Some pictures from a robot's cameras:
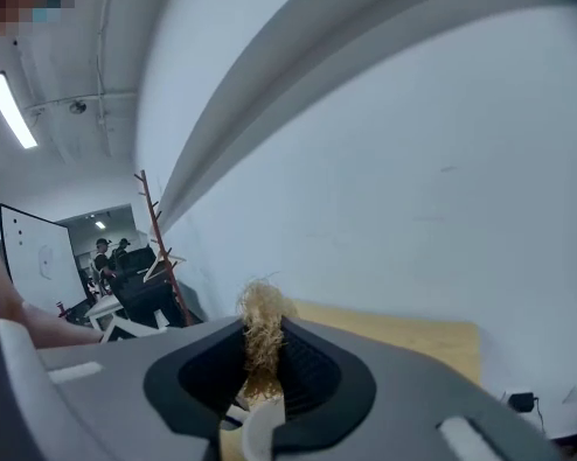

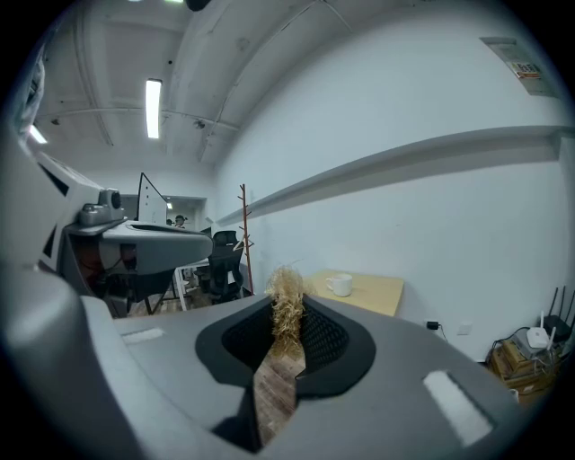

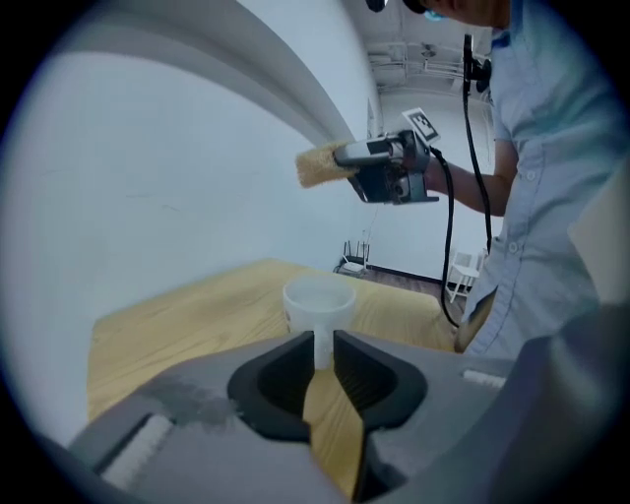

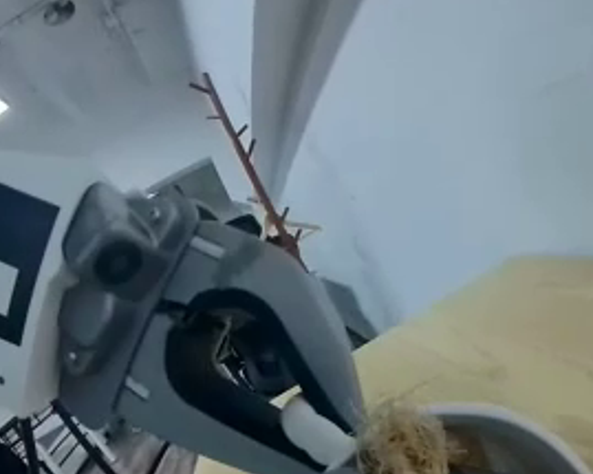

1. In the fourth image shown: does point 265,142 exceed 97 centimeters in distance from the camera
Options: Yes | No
Yes
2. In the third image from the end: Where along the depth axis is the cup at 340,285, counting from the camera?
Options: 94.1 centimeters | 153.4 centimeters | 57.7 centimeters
57.7 centimeters
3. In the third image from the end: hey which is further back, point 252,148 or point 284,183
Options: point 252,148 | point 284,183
point 252,148
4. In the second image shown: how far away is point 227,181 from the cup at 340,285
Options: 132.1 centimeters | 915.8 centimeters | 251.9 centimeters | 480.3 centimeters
251.9 centimeters
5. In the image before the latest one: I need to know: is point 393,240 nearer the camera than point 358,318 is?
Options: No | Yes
No
